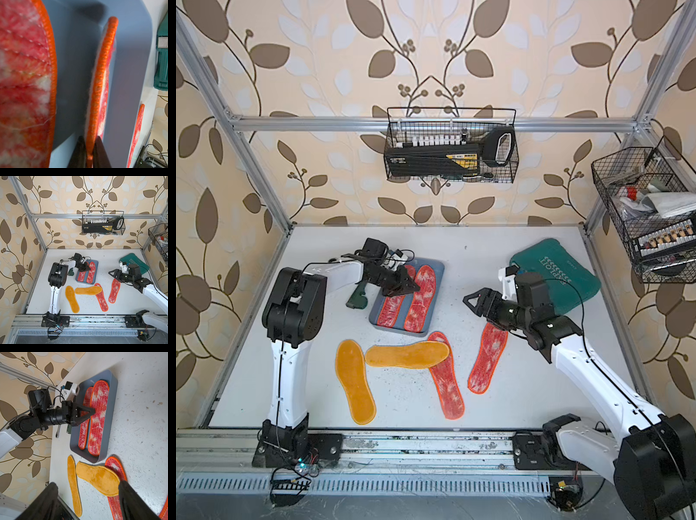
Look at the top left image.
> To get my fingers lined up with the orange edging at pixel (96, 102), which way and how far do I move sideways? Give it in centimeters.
0.5 centimeters to the right.
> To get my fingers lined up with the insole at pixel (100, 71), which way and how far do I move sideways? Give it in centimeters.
0.8 centimeters to the right.
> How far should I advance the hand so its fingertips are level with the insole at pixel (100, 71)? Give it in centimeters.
0.9 centimeters.
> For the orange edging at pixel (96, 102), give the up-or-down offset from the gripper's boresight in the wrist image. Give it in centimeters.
4.0 centimeters up.
